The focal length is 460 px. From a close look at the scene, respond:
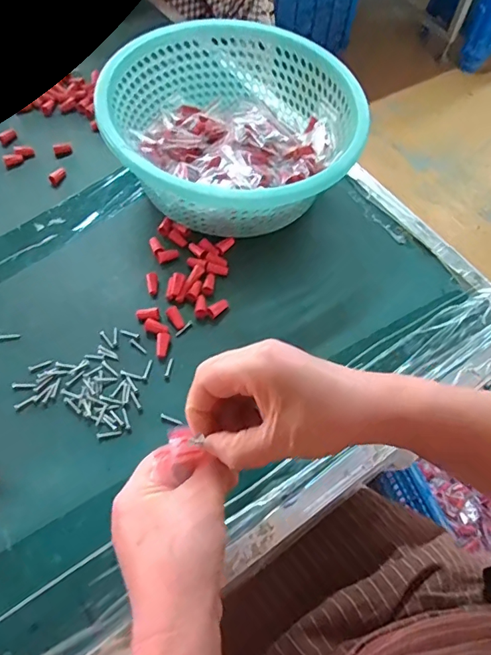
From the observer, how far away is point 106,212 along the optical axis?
542 mm

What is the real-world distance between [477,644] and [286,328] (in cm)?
29.9

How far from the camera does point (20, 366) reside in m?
0.436

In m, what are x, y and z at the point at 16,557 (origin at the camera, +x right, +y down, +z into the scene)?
(-0.175, 0.175, 0.353)

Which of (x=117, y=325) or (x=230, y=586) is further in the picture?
(x=117, y=325)

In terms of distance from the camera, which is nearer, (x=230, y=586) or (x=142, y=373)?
(x=230, y=586)

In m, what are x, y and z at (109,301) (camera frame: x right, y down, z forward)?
(-0.140, -0.027, 0.474)

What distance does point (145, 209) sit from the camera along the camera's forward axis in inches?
21.12

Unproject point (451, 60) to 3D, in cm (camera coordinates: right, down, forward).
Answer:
(89.7, -116.3, 201.5)

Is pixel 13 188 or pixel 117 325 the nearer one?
pixel 117 325

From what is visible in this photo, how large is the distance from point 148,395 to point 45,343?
4.64 inches

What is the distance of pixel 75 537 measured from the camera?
1.194 feet

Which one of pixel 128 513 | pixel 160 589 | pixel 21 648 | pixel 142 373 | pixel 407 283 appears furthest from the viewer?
pixel 407 283

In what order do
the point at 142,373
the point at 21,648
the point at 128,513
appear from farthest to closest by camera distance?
the point at 142,373, the point at 21,648, the point at 128,513

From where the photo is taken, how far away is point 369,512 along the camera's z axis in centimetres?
44.7

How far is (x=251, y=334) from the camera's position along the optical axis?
480mm

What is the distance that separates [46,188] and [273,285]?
307 millimetres

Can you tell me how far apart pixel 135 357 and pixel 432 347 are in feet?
0.946

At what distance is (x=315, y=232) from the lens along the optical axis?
525 mm

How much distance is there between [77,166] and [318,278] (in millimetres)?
336

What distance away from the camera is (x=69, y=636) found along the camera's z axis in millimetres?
333

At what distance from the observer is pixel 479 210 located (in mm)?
1560

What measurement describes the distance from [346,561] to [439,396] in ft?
0.697
